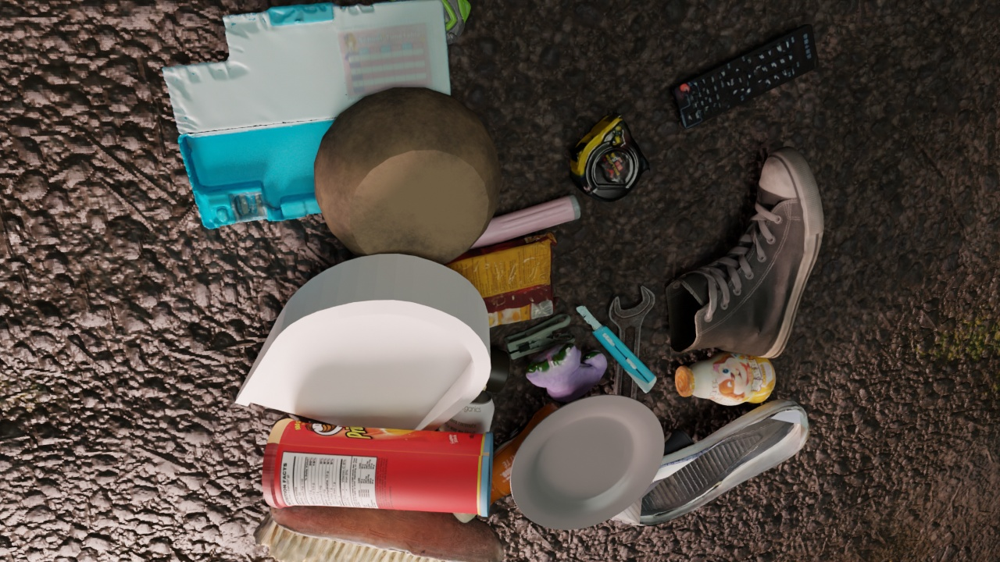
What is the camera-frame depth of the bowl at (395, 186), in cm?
61.0
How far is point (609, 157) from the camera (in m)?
0.68
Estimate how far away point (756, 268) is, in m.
0.71
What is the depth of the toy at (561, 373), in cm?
77.2
